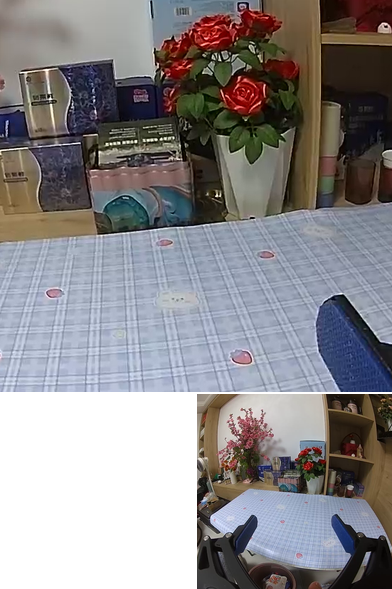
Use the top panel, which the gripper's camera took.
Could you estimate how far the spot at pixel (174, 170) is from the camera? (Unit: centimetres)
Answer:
Its depth is about 82.1 cm.
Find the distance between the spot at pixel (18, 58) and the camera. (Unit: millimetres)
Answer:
Looks like 1034 mm.
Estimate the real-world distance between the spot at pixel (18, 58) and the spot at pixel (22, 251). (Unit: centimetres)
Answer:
Somewhere around 55.7 cm.
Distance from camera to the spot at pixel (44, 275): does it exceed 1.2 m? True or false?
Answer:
false
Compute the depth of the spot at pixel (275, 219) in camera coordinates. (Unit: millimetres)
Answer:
It's 861 mm away.
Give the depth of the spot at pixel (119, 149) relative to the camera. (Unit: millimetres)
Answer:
I'd estimate 930 mm.
